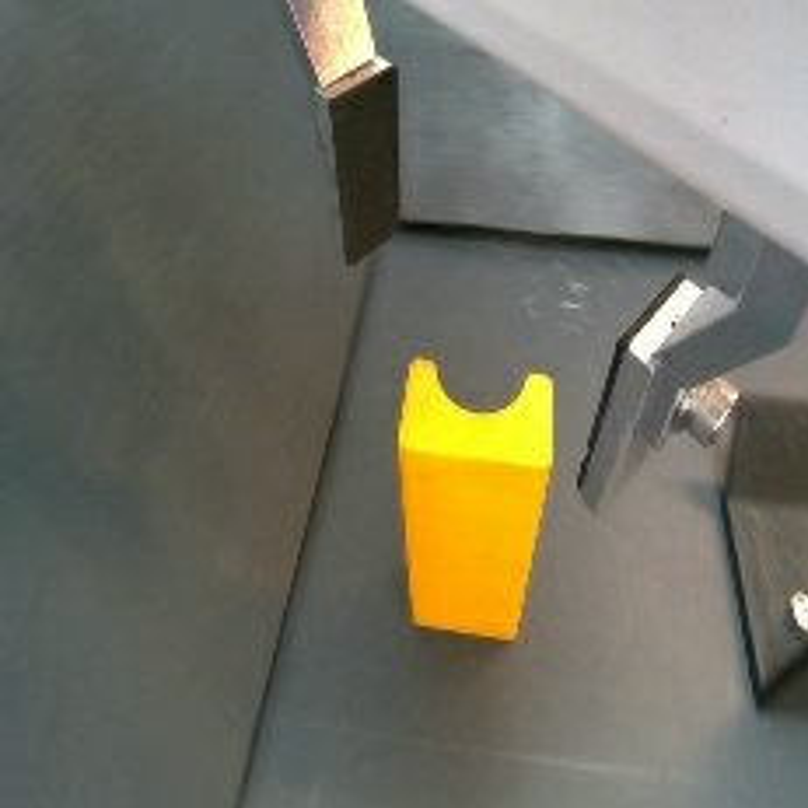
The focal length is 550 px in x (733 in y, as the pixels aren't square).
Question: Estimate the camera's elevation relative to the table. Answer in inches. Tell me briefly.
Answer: The camera is 9.3 inches above the table.

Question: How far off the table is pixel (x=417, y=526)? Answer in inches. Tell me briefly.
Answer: Measured up from the table, pixel (x=417, y=526) is at 2.6 inches.

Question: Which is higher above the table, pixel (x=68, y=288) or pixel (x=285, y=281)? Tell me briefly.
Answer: The one that's higher is pixel (x=68, y=288).

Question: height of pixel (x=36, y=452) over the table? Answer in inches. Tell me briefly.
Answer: Pixel (x=36, y=452) is 3.5 inches above the table.

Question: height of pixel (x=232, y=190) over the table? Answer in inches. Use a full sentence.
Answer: Relative to the table, the height of pixel (x=232, y=190) is 2.9 inches.

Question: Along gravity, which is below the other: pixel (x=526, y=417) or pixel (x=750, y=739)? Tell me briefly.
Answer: Of pixel (x=526, y=417) and pixel (x=750, y=739), pixel (x=750, y=739) is lower.

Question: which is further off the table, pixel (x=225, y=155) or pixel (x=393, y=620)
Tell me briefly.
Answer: The one that's higher is pixel (x=225, y=155).

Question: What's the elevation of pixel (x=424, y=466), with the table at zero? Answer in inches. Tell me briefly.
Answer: Measured up from the table, pixel (x=424, y=466) is at 3.7 inches.

